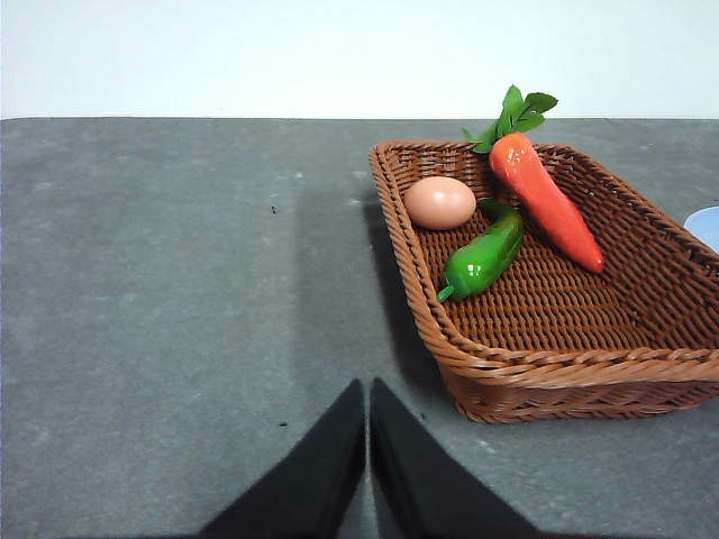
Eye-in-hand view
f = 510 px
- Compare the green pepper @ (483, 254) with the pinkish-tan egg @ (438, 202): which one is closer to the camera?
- The green pepper is in front.
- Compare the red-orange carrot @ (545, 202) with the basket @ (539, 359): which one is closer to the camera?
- The basket is in front.
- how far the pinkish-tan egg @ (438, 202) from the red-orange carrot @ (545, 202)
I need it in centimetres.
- Around 8.3cm.
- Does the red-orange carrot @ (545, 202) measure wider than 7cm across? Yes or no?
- no
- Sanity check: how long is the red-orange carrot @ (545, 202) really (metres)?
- Roughly 0.132m.
